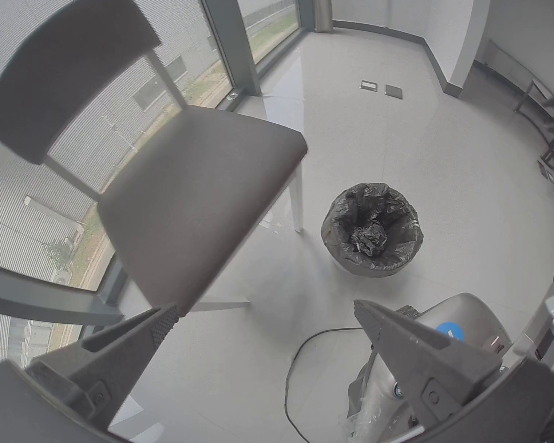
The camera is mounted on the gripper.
**the depth at the surface at [213, 107]? (Unit: centimeters) A rough figure will do.**
98 cm

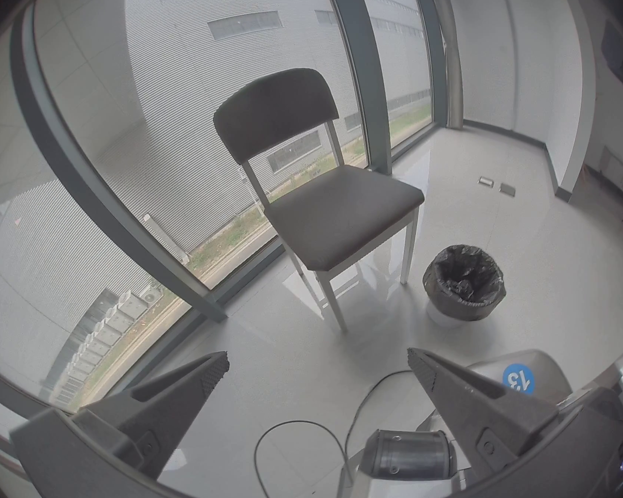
**the depth at the surface at [341, 414]? (Unit: centimeters) A rough figure will do.**
50 cm

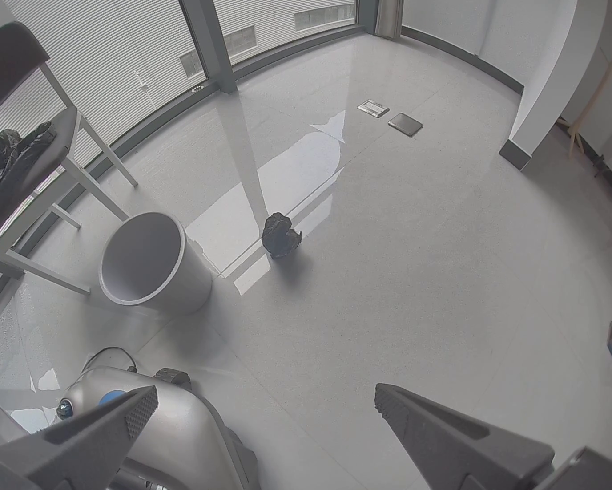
**the depth at the surface at [260, 290]? (Unit: centimeters) A rough figure will do.**
63 cm

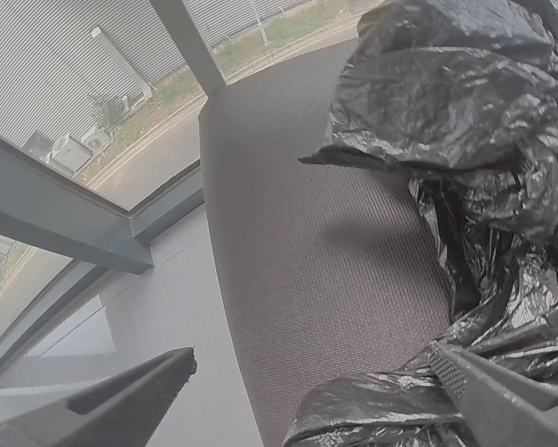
**the depth at the surface at [325, 79]? (Unit: centimeters) A rough figure will do.**
20 cm

